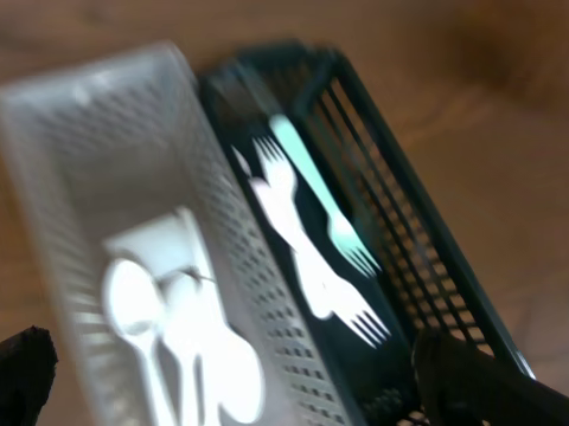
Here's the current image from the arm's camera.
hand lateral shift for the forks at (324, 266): 8 cm right
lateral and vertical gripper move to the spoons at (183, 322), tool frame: 4 cm left and 14 cm down
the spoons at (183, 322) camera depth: 30 cm
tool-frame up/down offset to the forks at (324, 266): 11 cm down
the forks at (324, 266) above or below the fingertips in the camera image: above
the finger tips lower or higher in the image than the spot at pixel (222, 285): lower
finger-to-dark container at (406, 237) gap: 24 cm
